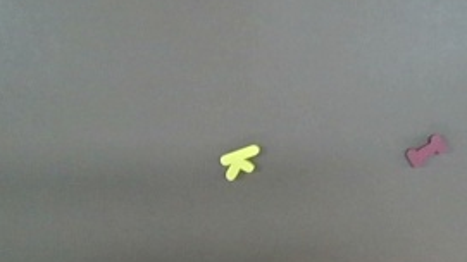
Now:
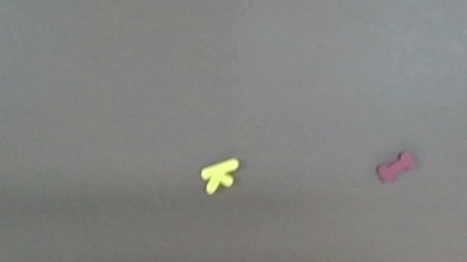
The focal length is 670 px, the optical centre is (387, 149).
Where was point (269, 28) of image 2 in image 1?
[289, 4]
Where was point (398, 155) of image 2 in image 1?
[428, 139]
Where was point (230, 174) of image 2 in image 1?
[250, 161]
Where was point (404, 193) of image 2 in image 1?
[434, 179]
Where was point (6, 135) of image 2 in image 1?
[17, 120]
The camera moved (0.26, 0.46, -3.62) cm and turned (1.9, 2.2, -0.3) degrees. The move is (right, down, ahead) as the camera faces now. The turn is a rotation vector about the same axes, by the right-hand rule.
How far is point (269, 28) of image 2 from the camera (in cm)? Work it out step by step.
Match in image 1: (289, 4)
Lens distortion: small
With the camera's turn undone = (289, 4) rotated by (-1.9, -2.2, 0.3) degrees = (264, 26)
Shift in x = 264 - 269 = -5 px, too small to triangulate
Depth ~ 58.7 cm
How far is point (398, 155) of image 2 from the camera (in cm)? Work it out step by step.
Match in image 1: (428, 139)
Lens distortion: small
With the camera's turn undone = (428, 139) rotated by (-1.9, -2.2, 0.3) degrees = (402, 161)
Shift in y = 161 - 155 = 6 px, too small to triangulate
Depth ~ 60.3 cm
